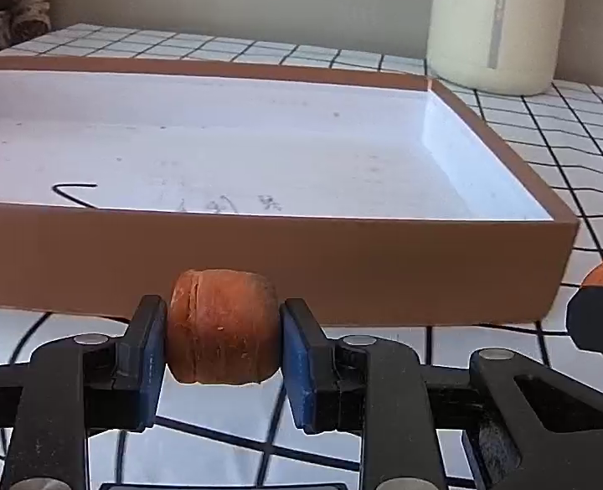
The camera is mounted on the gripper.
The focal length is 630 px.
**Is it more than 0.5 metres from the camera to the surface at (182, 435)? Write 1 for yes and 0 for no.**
0

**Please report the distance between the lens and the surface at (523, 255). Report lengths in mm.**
230 millimetres

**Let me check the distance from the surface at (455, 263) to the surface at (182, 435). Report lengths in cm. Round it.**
11 centimetres

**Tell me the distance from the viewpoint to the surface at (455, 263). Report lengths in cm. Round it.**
23 centimetres

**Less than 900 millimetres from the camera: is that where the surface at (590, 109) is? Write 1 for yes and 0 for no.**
1

